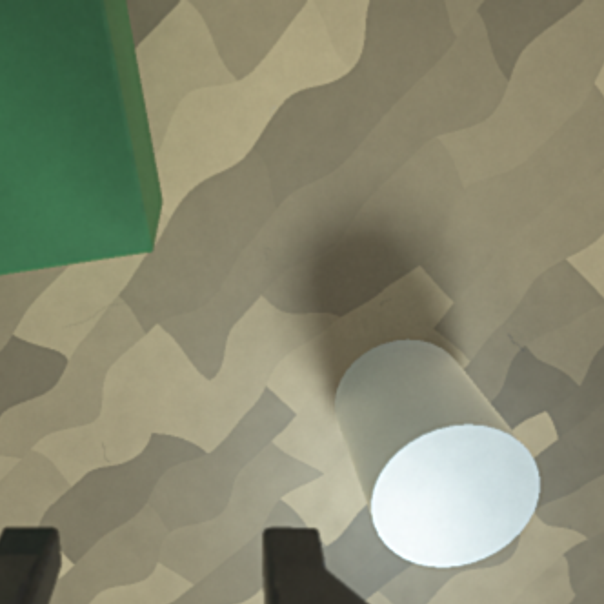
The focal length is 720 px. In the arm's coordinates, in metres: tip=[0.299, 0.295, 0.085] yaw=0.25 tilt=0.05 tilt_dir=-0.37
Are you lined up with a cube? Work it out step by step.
Cube: pixel (0, 133)
Where the gripper would land: (177, 315)
Offset right in the picture ≈ -0.029 m
Offset up in the picture ≈ 0.053 m
Picture right, in the arm's axes = (cos(yaw), sin(yaw)) = (cos(0.25), sin(0.25)) = (0.969, 0.247)
Picture up, in the arm's axes = (-sin(yaw), cos(yaw)) = (-0.247, 0.969)
Move = offset right × picture right + offset up × picture up = -0.029 × (0.969, 0.247) + 0.053 × (-0.247, 0.969) = (-0.041, 0.044) m
Target = tip + move = (0.299, 0.295) + (-0.041, 0.044) = (0.258, 0.339) m
Distance to move = √((-0.041)² + 0.044²) = 0.060 m
Lined up (within 0.02 m)? 0.060 ≥ 0.02, so no
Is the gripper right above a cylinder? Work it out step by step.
Cylinder: pixel (433, 455)
Where the gripper would land: (177, 315)
Offset right in the picture ≈ 0.058 m
Offset up in the picture ≈ -0.016 m
Picture right, in the arm's axes = (cos(yaw), sin(yaw)) = (cos(0.25), sin(0.25)) = (0.969, 0.247)
Picture up, in the arm's axes = (-sin(yaw), cos(yaw)) = (-0.247, 0.969)
Move = offset right × picture right + offset up × picture up = 0.058 × (0.969, 0.247) + (-0.016) × (-0.247, 0.969) = (0.060, -0.001) m
Target = tip + move = (0.299, 0.295) + (0.060, -0.001) = (0.359, 0.294) m
Distance to move = √(0.060² + (-0.001)²) = 0.060 m
Lined up (within 0.02 m)? 0.060 ≥ 0.02, so no
